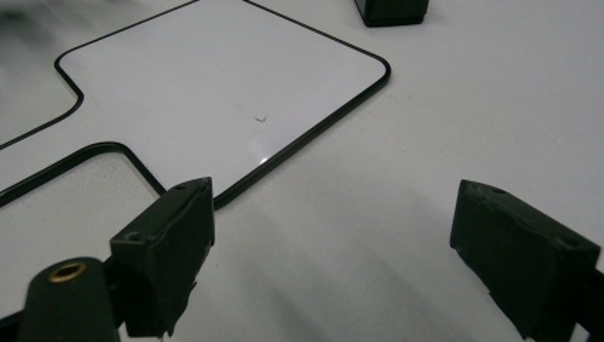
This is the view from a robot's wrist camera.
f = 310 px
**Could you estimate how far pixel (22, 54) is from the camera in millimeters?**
approximately 252 mm

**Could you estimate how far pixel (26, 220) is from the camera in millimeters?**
approximately 149 mm

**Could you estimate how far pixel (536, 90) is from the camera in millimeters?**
approximately 187 mm

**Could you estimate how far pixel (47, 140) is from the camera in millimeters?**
approximately 180 mm

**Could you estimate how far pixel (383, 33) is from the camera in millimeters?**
approximately 239 mm

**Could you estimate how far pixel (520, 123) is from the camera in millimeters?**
approximately 171 mm

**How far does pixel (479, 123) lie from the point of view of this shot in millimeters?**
approximately 172 mm

